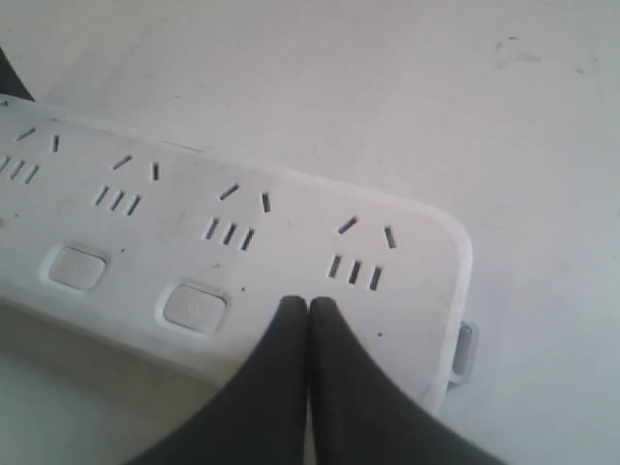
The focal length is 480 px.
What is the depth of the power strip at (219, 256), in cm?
13.6
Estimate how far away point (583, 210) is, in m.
0.173
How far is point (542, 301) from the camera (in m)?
0.158
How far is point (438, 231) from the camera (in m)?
0.132
